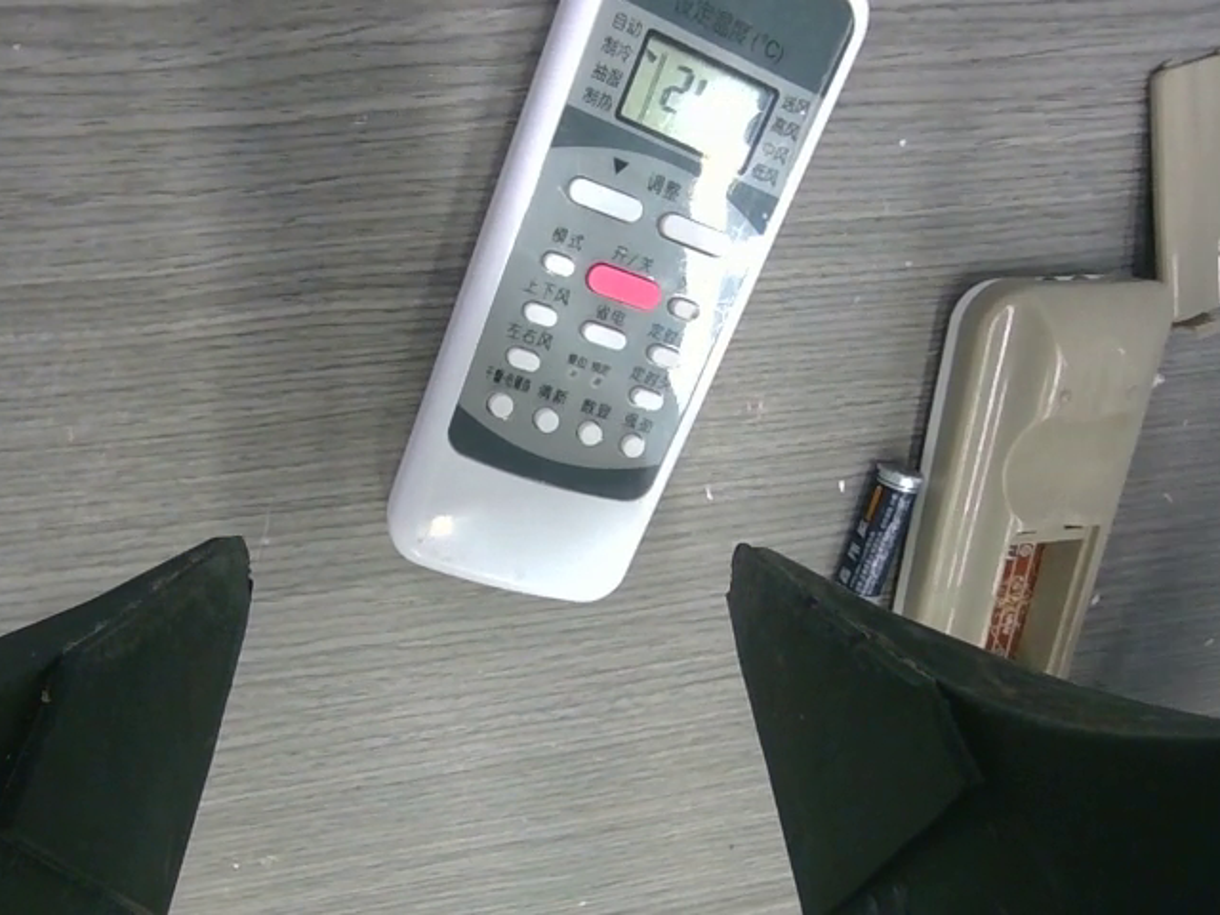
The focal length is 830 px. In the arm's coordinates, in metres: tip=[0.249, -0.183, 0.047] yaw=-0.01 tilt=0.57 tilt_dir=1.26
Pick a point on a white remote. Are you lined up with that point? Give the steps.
White remote: at (683, 90)
Spot straight below the gripper: (466, 517)
Gap right in the picture ≈ 0.038 m
Gap up in the picture ≈ 0.081 m
Picture right, in the arm's axes = (cos(yaw), sin(yaw)) = (cos(-0.01), sin(-0.01)) = (1.000, -0.010)
Picture up, in the arm's axes = (-sin(yaw), cos(yaw)) = (0.010, 1.000)
Move = gap right × picture right + gap up × picture up = 0.038 × (1.000, -0.010) + 0.081 × (0.010, 1.000) = (0.039, 0.081) m
New position = tip + move = (0.249, -0.183) + (0.039, 0.081) = (0.288, -0.102) m
Distance to move = √(0.039² + 0.081²) = 0.090 m
Lined up (within 0.02 m)? 0.090 ≥ 0.02, so no
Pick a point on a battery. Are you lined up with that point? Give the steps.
Battery: at (879, 528)
Spot straight below the gripper: (466, 517)
Gap right in the picture ≈ 0.101 m
Gap up in the picture ≈ -0.013 m
Picture right, in the arm's axes = (cos(yaw), sin(yaw)) = (cos(-0.01), sin(-0.01)) = (1.000, -0.010)
Picture up, in the arm's axes = (-sin(yaw), cos(yaw)) = (0.010, 1.000)
Move = gap right × picture right + gap up × picture up = 0.101 × (1.000, -0.010) + (-0.013) × (0.010, 1.000) = (0.101, -0.014) m
New position = tip + move = (0.249, -0.183) + (0.101, -0.014) = (0.350, -0.197) m
Distance to move = √(0.101² + (-0.014)²) = 0.102 m
Lined up (within 0.02 m)? 0.102 ≥ 0.02, so no
